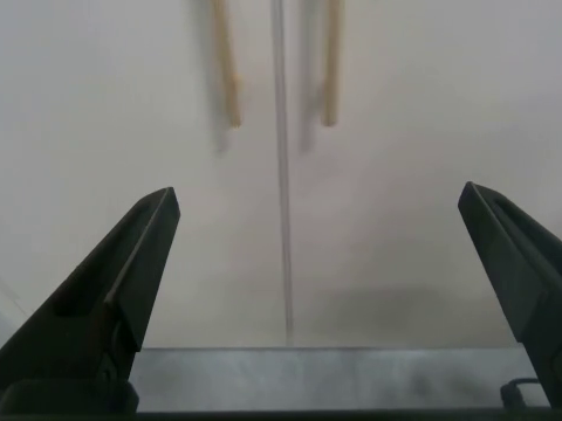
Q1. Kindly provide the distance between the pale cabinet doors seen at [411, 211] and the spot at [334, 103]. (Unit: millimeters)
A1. 169 mm

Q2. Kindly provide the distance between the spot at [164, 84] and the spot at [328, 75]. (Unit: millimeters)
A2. 135 mm

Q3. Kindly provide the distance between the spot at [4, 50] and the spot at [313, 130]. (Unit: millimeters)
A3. 254 mm

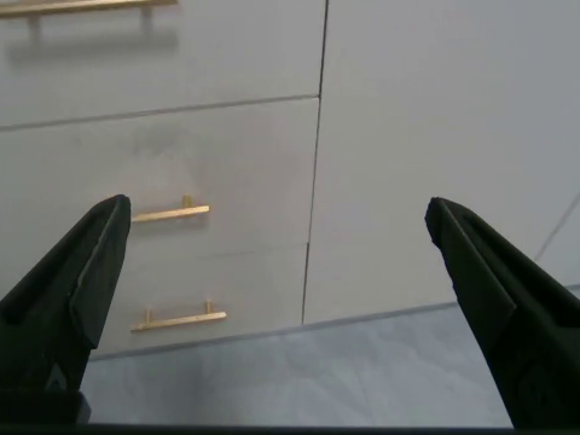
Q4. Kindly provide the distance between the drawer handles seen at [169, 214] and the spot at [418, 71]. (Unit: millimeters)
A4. 304 mm

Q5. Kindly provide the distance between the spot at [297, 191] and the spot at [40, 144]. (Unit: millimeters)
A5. 284 mm

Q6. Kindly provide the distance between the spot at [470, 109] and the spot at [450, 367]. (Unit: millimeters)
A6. 520 mm

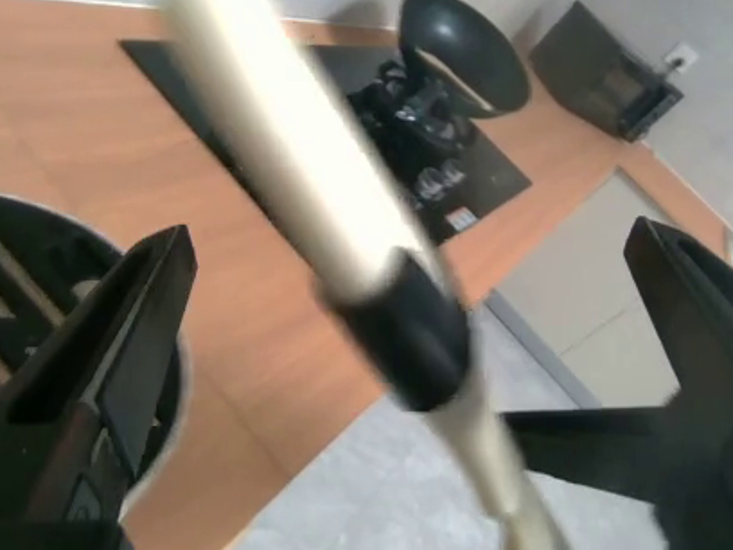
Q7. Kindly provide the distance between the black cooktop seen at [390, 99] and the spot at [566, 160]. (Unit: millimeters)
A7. 672 mm

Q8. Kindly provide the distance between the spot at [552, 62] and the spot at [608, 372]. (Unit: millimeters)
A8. 1022 mm

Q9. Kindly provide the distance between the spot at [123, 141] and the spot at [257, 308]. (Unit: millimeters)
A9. 215 mm

